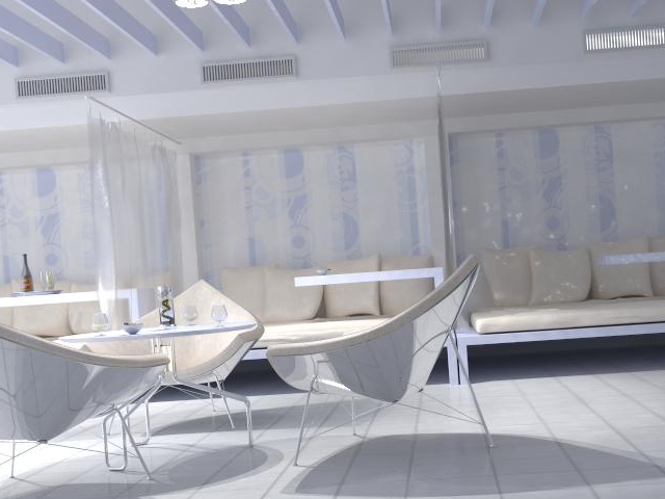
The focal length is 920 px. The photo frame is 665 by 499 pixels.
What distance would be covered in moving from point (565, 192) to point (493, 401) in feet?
11.4

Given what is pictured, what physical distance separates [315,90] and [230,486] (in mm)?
4186

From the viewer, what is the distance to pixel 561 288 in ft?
24.1

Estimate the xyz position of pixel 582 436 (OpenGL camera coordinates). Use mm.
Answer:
(1002, -747, -3605)

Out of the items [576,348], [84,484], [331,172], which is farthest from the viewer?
[331,172]

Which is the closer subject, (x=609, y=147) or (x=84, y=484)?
(x=84, y=484)

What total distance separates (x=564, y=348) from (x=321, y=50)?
10.3ft

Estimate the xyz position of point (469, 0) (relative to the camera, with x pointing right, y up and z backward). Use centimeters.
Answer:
(100, 180, -676)

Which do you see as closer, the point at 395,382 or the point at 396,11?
the point at 395,382

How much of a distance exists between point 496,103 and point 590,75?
2.68 feet

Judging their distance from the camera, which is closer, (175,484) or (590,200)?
(175,484)

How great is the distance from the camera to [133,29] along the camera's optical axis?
256 inches

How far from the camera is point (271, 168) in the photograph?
320 inches

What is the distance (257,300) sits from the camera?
7.78m

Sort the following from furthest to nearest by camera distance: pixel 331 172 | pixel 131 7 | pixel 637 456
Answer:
1. pixel 331 172
2. pixel 131 7
3. pixel 637 456

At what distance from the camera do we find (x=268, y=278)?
7.73 metres

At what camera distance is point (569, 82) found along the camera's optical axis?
666 cm

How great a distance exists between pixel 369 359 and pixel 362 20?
13.4ft

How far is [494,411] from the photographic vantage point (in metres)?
4.47

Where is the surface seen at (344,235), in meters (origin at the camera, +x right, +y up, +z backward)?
(0.11, 0.12, -8.03)

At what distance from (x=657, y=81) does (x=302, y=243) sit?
3.19 metres

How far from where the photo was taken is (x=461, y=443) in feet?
12.0

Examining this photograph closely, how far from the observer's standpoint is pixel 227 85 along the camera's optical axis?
274 inches
